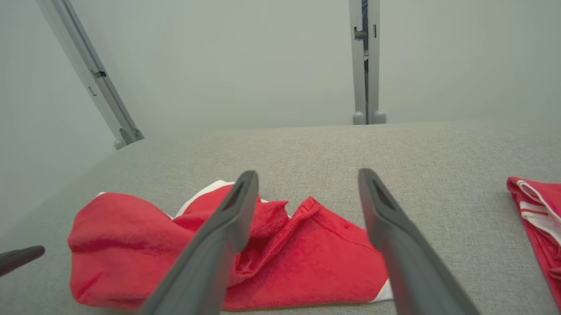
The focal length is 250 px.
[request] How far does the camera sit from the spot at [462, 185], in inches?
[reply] About 11.6in.
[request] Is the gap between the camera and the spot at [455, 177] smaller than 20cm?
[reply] Nope.
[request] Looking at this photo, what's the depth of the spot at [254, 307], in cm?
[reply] About 23.6cm.
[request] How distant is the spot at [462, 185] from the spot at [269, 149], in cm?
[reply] About 30.3cm.
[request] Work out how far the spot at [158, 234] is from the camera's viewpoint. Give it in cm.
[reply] About 25.2cm.
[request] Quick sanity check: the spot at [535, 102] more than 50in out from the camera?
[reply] Nope.
